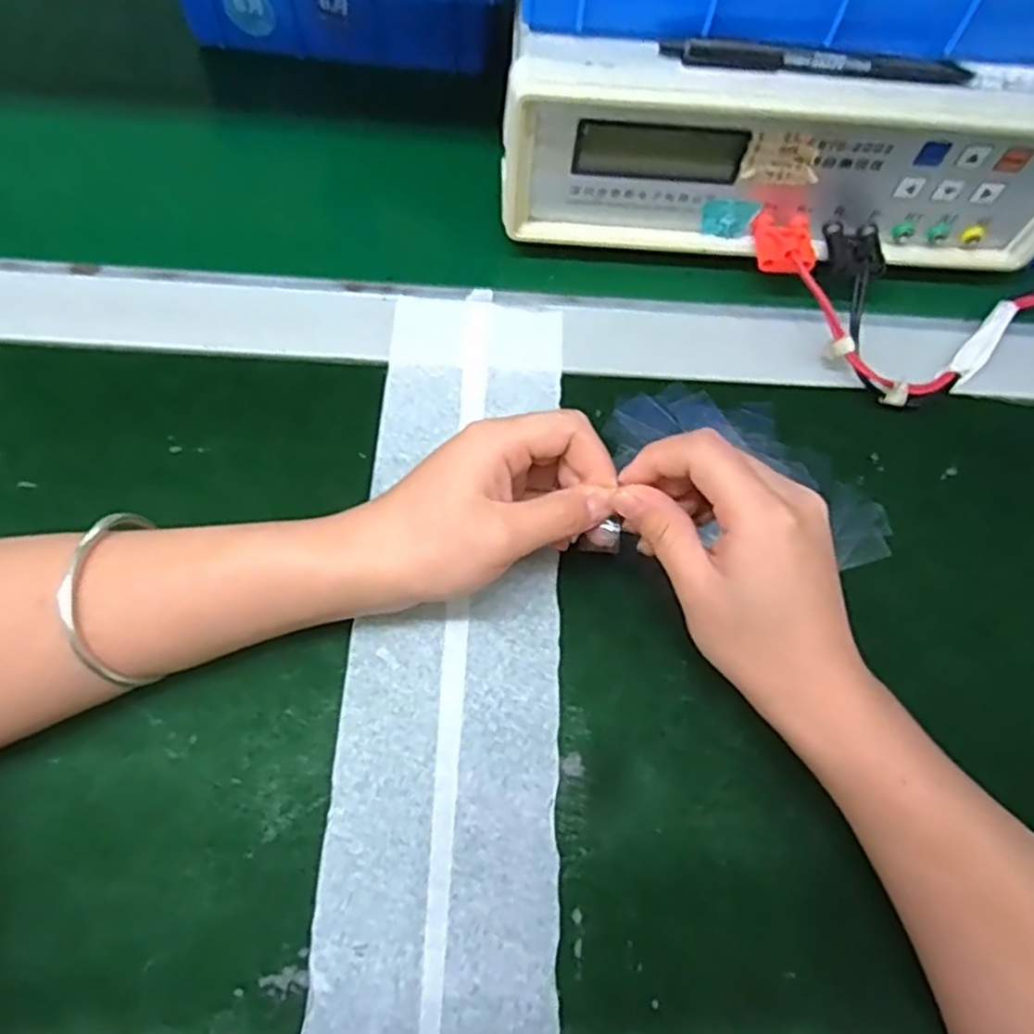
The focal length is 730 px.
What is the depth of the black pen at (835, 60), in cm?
32.1
